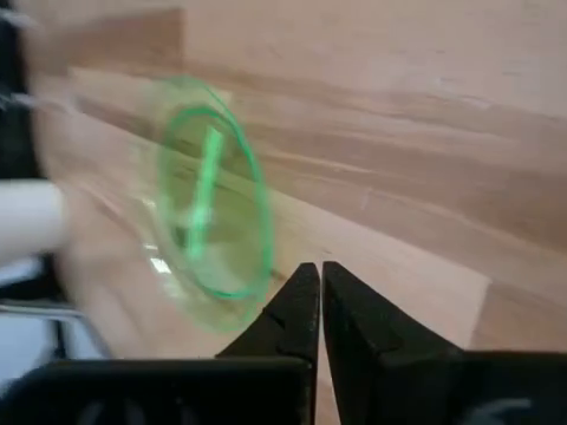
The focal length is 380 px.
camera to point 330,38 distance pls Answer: 15.5 centimetres.
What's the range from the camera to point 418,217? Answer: 14.2 centimetres.
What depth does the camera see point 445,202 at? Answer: 13.3 centimetres.
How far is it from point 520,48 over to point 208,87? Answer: 16.2 centimetres.
